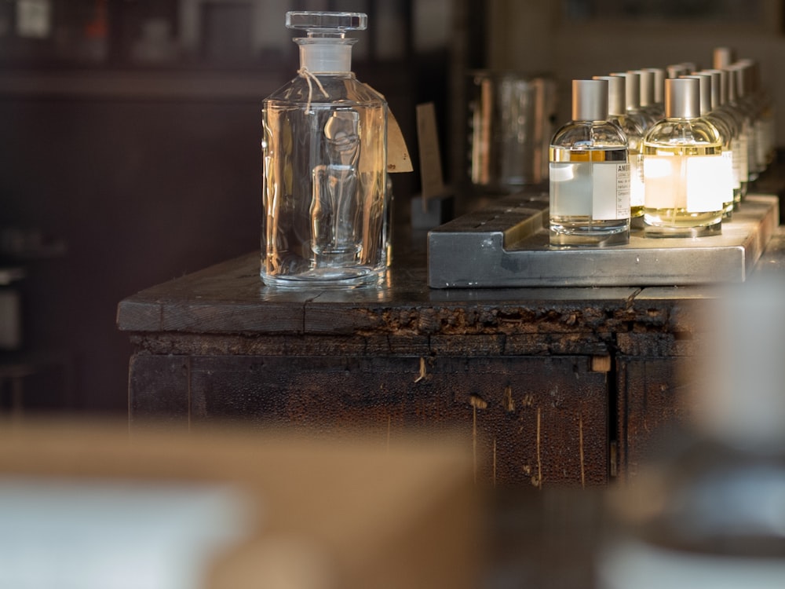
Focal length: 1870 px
(1) In this picture, how far from the camera is the wooden table at x=424, y=363? I need it in feet.
Solution: 4 feet
(2) 0.1 feet of clearance, enough for the glass vial at x=324, y=165?
Solution: no
(3) How far off is the glass vial at x=324, y=165 from whoever took this picture? I need it in feet.
Solution: 4 feet
